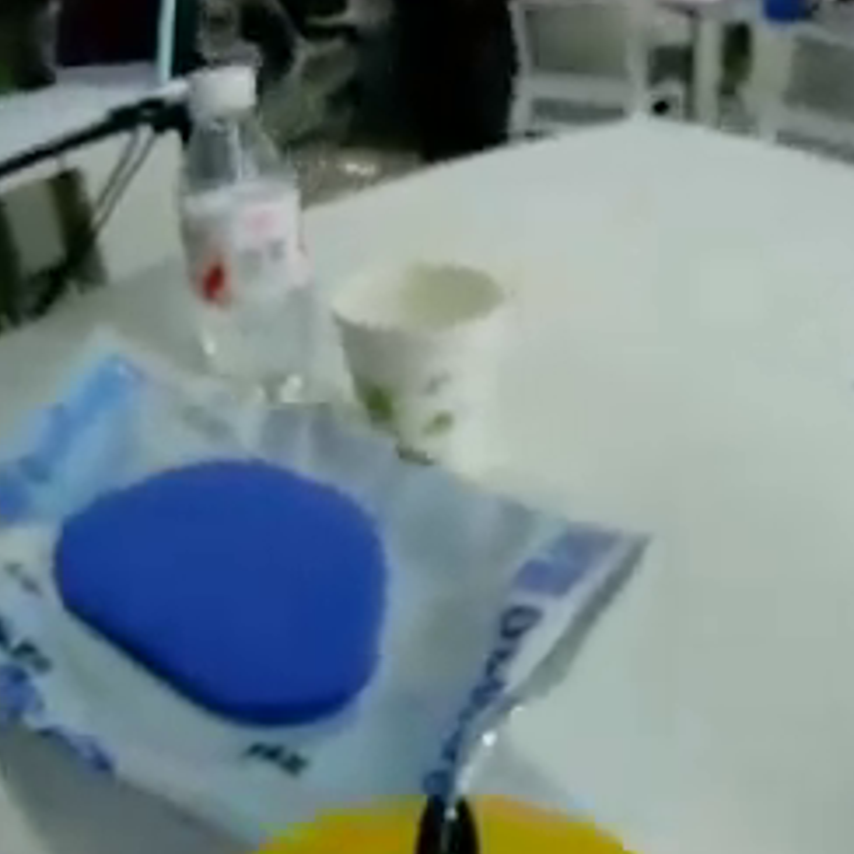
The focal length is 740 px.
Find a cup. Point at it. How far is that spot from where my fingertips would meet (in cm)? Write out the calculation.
Where the fingertips would meet: at (490, 773), depth ~ 12.8 cm
Cup: at (404, 302), depth ~ 33.0 cm
Forward = object depth - fingertip depth = 33.0 - 12.8 = 20.2 cm
Right of the fingertips ~ -2.3 cm
Down from the fingertips ~ -13.1 cm
Total distance = sqrt(forward**2 + right**2 + down**2) = sqrt(20.2**2 + (-2.3)**2 + (-13.1)**2) = 24.2 cm
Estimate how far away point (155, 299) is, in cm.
53.2
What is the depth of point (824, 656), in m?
0.24
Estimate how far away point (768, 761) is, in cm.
21.0
